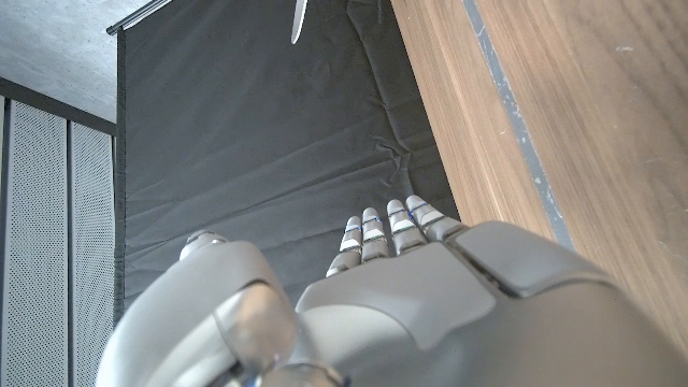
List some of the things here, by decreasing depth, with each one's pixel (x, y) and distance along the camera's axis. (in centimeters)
- gray perforated panel: [92, 225]; 108.1 cm
- black fabric curtain: [231, 128]; 64.5 cm

